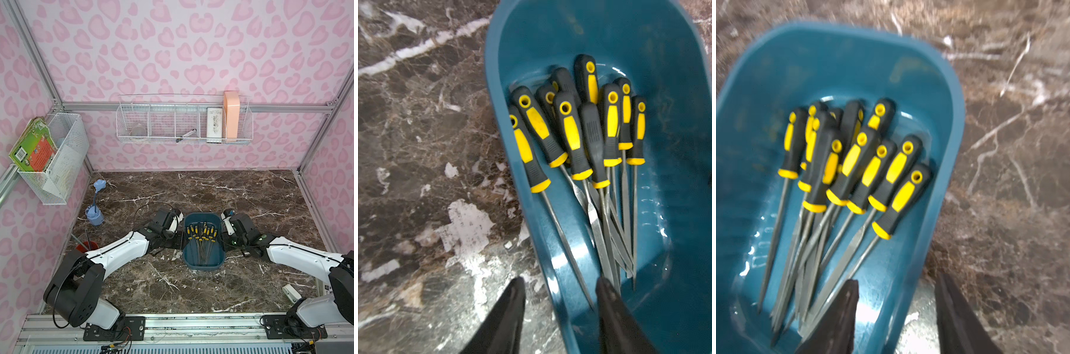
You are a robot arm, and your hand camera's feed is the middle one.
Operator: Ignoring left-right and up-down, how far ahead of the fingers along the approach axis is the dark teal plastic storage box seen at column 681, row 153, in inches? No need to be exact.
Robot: 4 in.
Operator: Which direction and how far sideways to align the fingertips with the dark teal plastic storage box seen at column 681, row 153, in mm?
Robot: 110 mm right.
